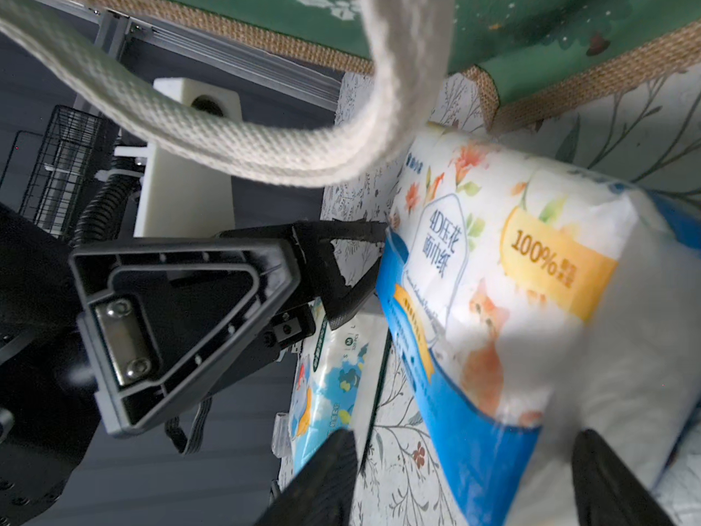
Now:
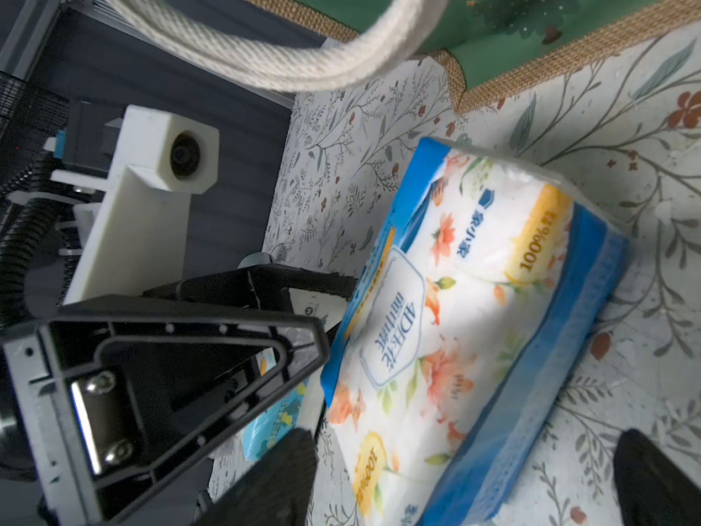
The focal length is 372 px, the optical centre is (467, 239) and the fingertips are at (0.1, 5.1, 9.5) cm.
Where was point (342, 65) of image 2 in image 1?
[326, 159]
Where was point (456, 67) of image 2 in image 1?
[488, 82]
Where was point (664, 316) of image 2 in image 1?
out of view
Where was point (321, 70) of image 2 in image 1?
[305, 162]
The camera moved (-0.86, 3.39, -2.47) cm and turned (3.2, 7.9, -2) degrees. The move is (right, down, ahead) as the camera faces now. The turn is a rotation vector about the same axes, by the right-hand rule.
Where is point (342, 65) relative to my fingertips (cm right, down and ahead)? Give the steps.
Match in image 1: (326, 159)
Lens distortion: small
Without the rotation = (326, 159) rotated by (-3.2, -7.9, 2) degrees = (268, 170)
Parallax in y = 170 - 65 = 105 px
Pixels from centre = 170 - 239 = -69 px
Depth = (focal length * move down - pixels from centre * move ahead) / parallax = (372 * 3.39 - (-69) * (-2.47)) / 105 = (1261.08 - 170.43) / 105 = 1090.65 / 105 = 10.4 cm
Right of the camera: about -3.5 cm
Down from the camera: about -4.5 cm
Offset = (right, down, depth) - fingertips = (-3.5, -4.5, 10.4) - (0.1, 5.1, 9.5) = (-3.6, -9.6, 0.9) cm
Between the fingers? no
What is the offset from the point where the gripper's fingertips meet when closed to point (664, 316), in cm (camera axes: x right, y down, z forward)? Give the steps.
Match in image 1: out of view, so can't triangulate
Estimated depth: about 13.5 cm
Right of the camera: about 7.2 cm
Down from the camera: about 2.6 cm
Offset = (right, down, depth) - fingertips = (7.2, 2.6, 13.5) - (0.1, 5.1, 9.5) = (7.1, -2.5, 4.0) cm
Between the fingers? no
